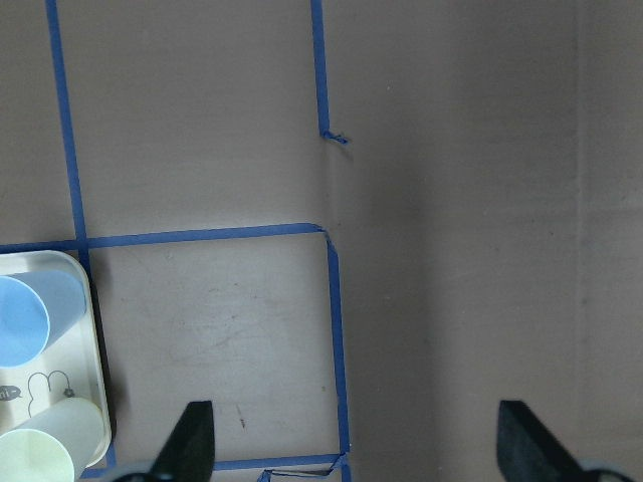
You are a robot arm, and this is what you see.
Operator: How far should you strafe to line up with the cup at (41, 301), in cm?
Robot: Probably 24.1 cm left.
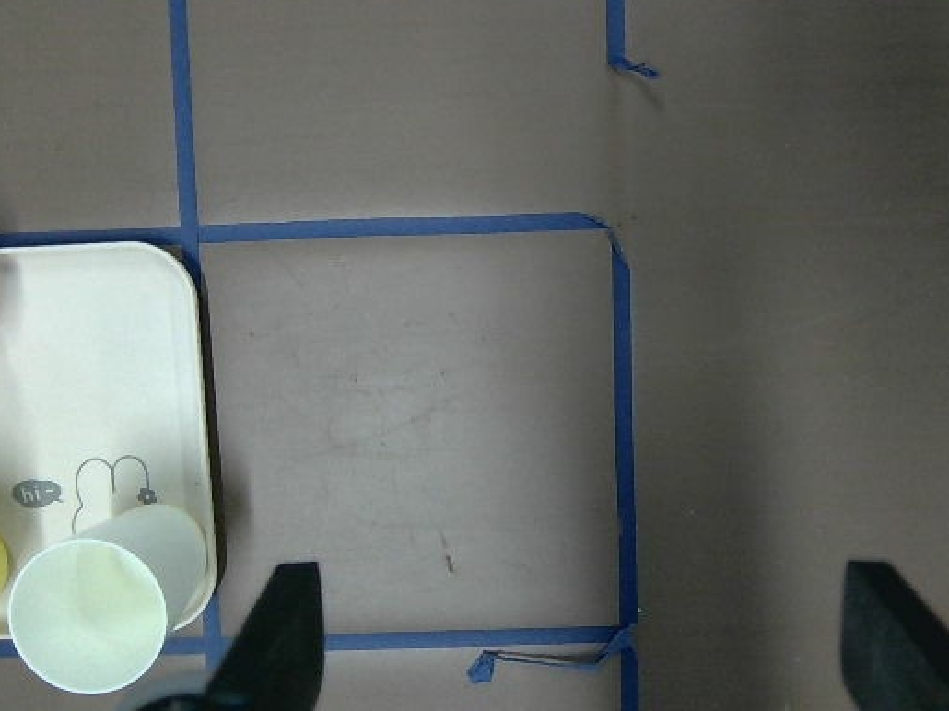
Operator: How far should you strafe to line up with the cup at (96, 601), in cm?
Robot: Probably 25.0 cm left.
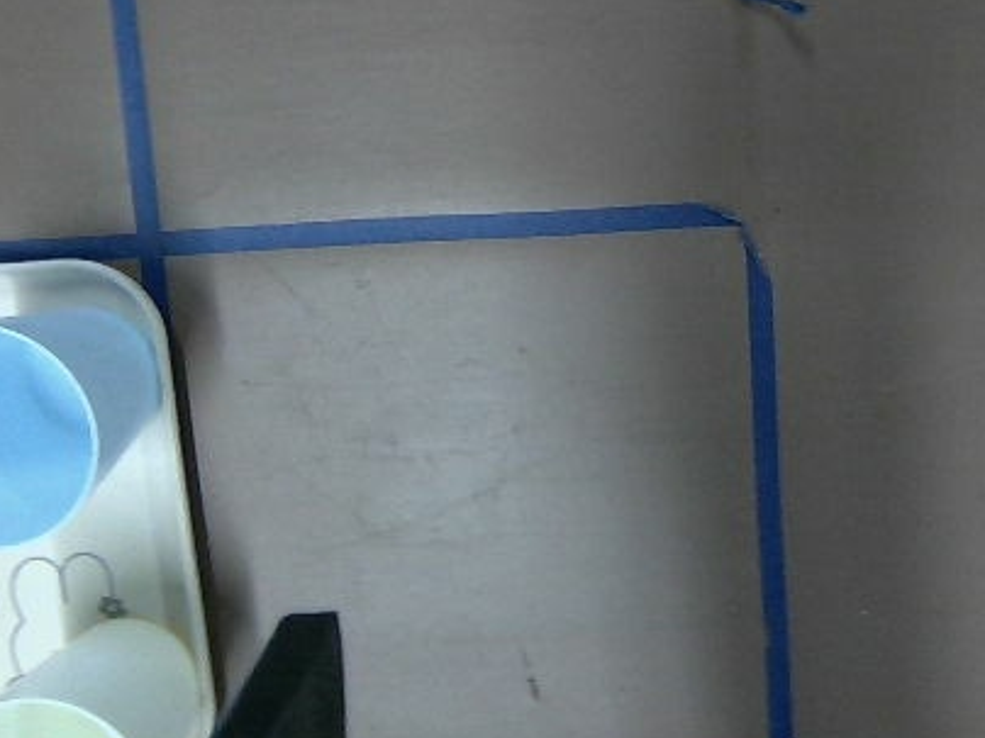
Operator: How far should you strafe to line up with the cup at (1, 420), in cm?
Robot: Probably 24.8 cm left.
